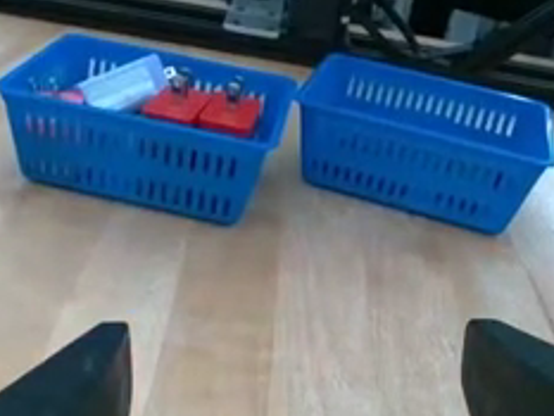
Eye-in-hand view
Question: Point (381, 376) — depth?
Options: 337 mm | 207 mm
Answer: 337 mm

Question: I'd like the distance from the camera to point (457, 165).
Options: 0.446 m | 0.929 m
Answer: 0.446 m

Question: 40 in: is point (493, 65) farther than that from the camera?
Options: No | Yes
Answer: No

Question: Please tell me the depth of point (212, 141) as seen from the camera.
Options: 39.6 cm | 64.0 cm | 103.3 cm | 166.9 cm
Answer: 39.6 cm

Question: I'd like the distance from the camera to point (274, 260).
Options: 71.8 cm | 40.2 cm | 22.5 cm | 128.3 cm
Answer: 40.2 cm

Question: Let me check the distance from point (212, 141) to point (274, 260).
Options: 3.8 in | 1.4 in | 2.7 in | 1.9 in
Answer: 2.7 in

